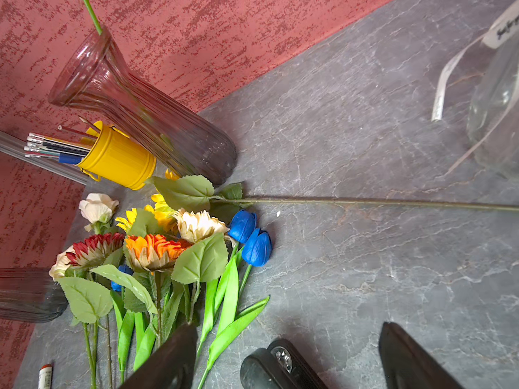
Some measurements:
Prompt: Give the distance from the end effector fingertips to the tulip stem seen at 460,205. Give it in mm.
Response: 213 millimeters.

